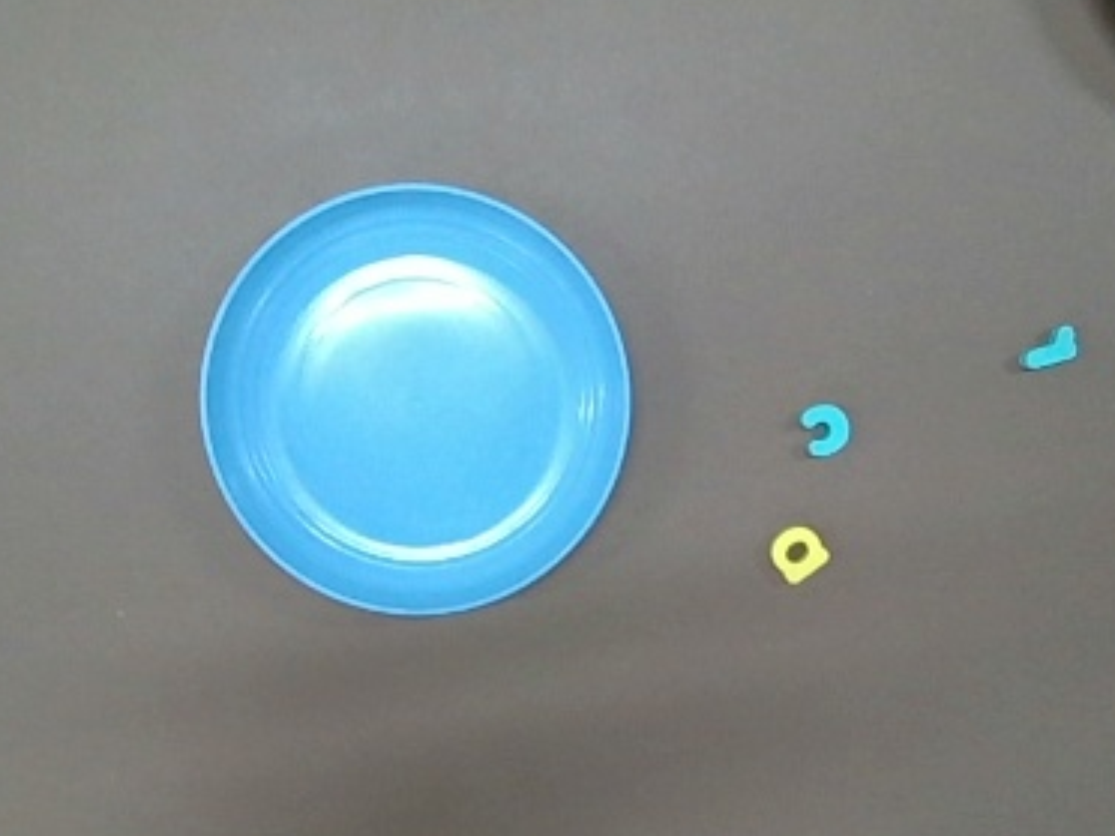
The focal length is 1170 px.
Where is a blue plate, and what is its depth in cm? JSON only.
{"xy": [412, 364], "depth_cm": 54.9}
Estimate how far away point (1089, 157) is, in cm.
55.0
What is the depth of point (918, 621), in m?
0.583
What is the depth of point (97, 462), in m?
0.555
